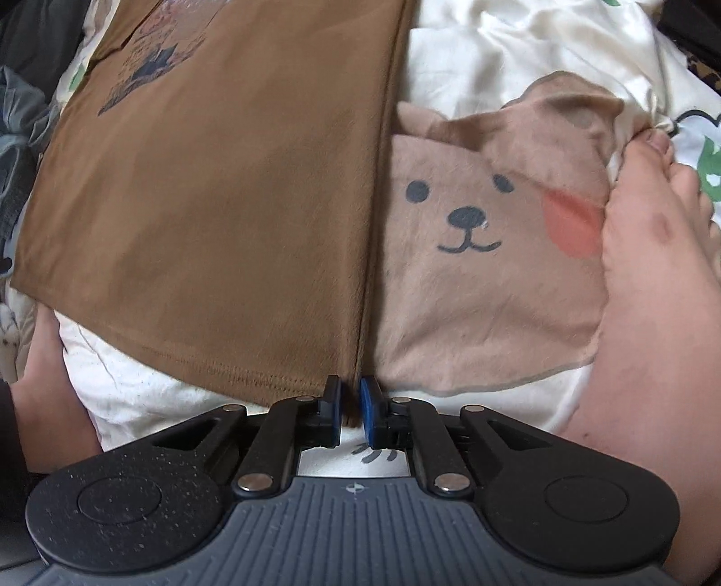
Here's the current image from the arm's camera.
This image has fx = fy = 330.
closer: the spot at pixel (170, 471) or the spot at pixel (394, 287)	The spot at pixel (170, 471)
the spot at pixel (541, 265) observed depth	13 centimeters
distant one of the spot at pixel (644, 326), the spot at pixel (334, 119)	The spot at pixel (334, 119)
